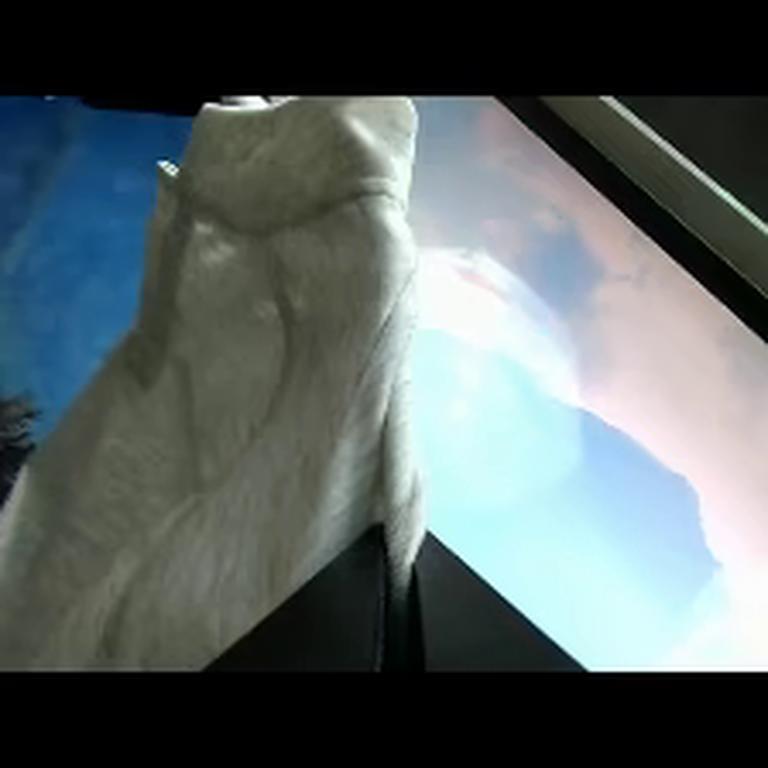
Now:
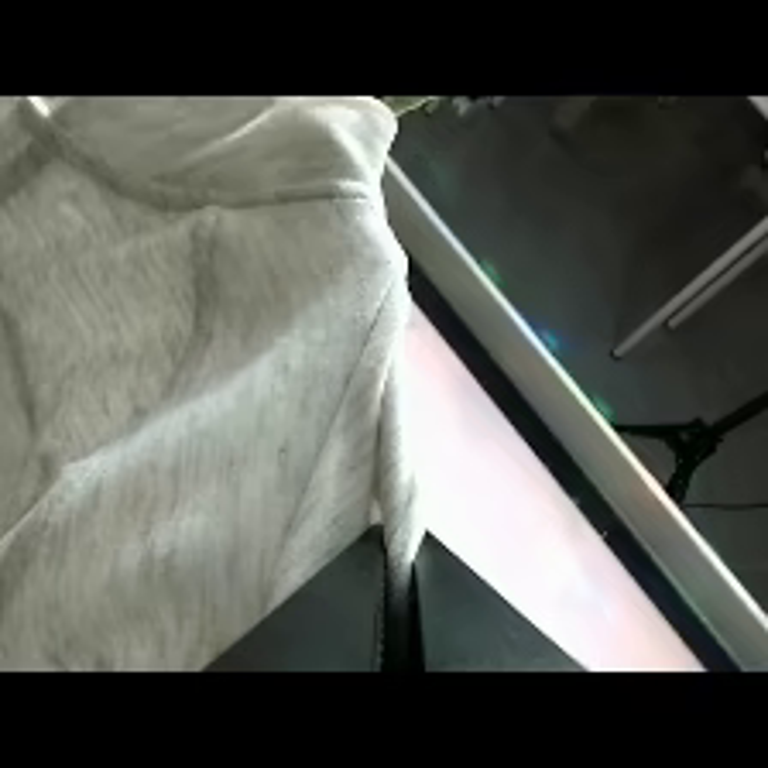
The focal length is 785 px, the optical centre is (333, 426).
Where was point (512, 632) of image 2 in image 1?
on the gripper
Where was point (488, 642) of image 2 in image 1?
on the gripper
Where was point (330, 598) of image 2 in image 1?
on the gripper
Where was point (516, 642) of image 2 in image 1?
on the gripper
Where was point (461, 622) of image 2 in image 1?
on the gripper
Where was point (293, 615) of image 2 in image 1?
on the gripper
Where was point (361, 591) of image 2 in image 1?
on the gripper
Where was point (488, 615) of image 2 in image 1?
on the gripper
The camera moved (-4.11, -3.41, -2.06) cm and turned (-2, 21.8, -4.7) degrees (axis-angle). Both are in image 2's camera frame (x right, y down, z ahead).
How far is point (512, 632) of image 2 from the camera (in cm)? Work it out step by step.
Same point in image 1: it moves with the camera, so can't triangulate
Depth by eye ≈ 11.5 cm
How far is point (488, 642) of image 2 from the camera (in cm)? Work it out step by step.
Same point in image 1: it moves with the camera, so can't triangulate
Depth by eye ≈ 11.1 cm
